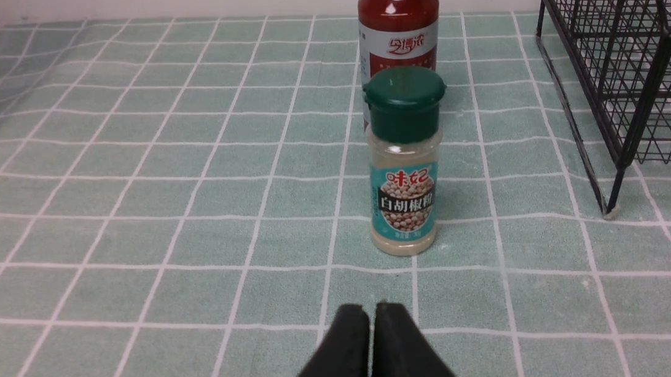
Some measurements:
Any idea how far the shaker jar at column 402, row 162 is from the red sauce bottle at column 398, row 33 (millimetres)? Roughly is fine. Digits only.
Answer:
104
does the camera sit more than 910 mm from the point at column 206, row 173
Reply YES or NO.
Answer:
NO
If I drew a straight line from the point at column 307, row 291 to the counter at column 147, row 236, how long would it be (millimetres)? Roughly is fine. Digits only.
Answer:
112
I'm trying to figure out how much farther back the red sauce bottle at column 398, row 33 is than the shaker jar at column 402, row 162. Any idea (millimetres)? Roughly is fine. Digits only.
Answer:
65
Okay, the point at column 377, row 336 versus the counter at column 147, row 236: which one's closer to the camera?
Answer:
point at column 377, row 336
